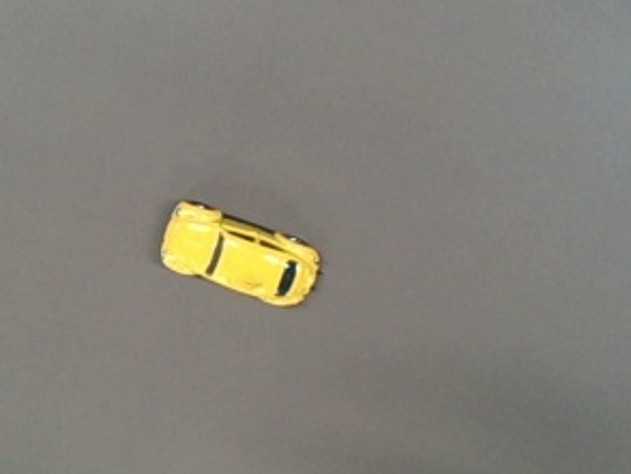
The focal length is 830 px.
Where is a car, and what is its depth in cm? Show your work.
Location: (213, 245)
Endpoints: (165, 230), (315, 281)
Apparent span = √((315 − 165)² + (281 − 230)²) = 158 px
True span ≈ 10.7 cm
Distance = focal length × true span / apparent span = 830 × 10.7 / 158 = 56.2 cm
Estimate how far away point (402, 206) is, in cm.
56.5
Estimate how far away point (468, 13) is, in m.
0.538
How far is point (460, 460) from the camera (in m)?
0.598
